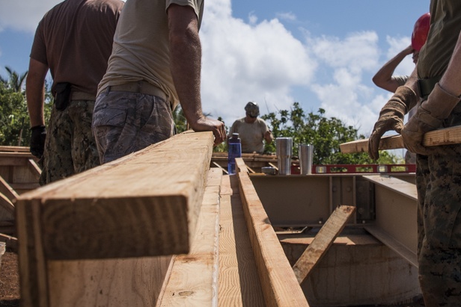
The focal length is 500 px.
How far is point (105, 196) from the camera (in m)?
0.566
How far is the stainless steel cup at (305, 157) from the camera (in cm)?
526.2
